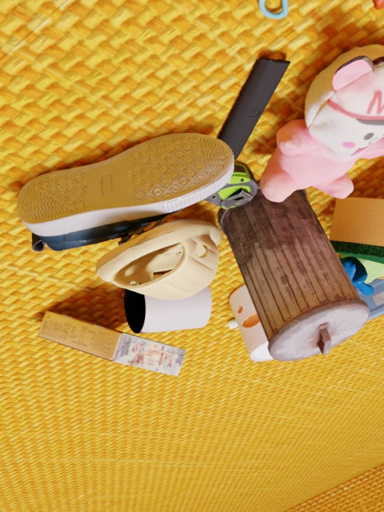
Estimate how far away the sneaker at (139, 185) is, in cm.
77.7
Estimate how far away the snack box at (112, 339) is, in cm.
101.4
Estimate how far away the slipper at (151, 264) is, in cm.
84.0
